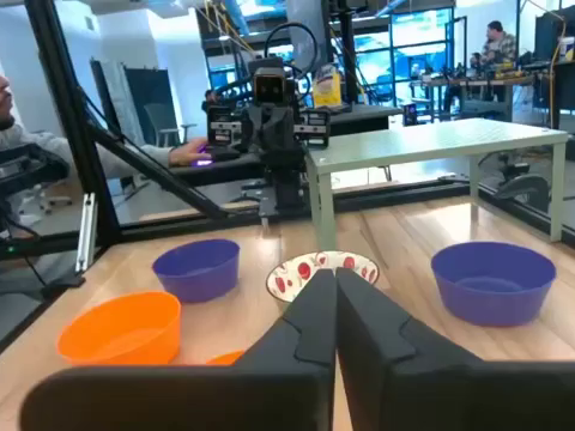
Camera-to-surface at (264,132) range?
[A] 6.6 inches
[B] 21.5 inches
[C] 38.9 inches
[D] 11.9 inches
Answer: [B] 21.5 inches
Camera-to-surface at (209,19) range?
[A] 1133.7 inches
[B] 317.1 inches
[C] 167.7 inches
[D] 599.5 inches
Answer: [C] 167.7 inches
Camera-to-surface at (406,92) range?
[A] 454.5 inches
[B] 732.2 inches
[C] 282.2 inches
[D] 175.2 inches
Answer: [D] 175.2 inches
